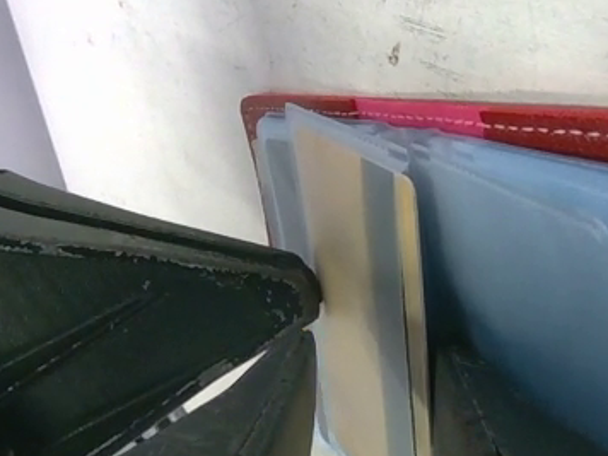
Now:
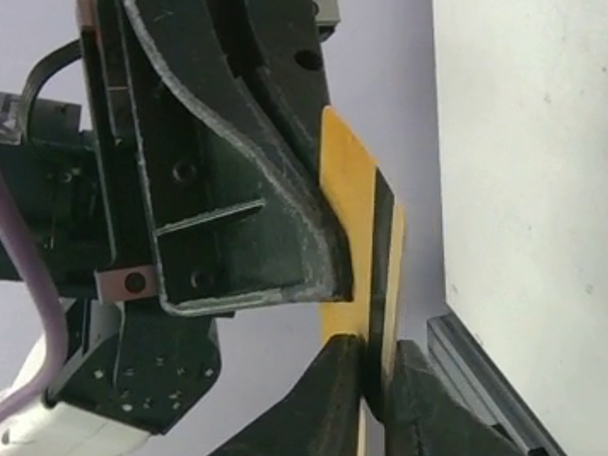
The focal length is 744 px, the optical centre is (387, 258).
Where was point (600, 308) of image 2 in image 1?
hidden
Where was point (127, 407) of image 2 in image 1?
out of view
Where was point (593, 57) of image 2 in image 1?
out of view
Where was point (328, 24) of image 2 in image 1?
moved
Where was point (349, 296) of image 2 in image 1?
moved
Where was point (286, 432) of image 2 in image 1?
on the gripper
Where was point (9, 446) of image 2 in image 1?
out of view
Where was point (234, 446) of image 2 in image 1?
on the gripper
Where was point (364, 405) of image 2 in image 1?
moved
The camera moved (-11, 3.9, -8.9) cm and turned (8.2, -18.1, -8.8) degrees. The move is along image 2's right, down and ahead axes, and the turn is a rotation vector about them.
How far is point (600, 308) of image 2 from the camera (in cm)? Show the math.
In image 1: hidden, so can't triangulate
Depth ~ 43.8 cm
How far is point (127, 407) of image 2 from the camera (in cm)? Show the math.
In image 1: out of view, so can't triangulate
Depth ~ 33.2 cm
